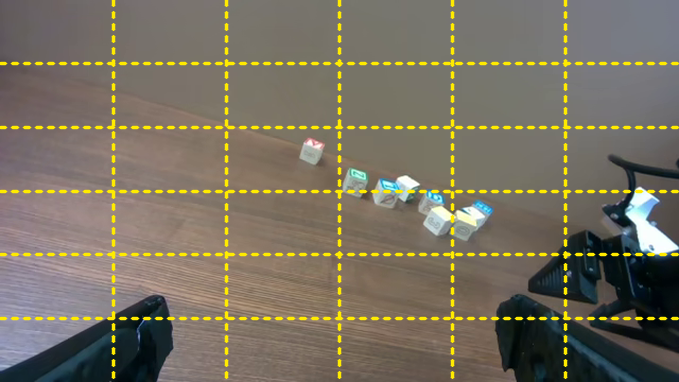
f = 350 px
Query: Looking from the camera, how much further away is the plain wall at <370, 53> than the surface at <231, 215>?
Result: ~16.0 cm
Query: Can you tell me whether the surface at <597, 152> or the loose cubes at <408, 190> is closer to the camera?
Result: the loose cubes at <408, 190>
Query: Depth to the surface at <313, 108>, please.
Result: ~59.4 cm
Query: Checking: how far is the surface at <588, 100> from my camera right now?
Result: ~60.2 cm
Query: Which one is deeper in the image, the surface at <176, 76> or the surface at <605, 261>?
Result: the surface at <176, 76>
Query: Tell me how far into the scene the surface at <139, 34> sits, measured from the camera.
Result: ~52.4 cm
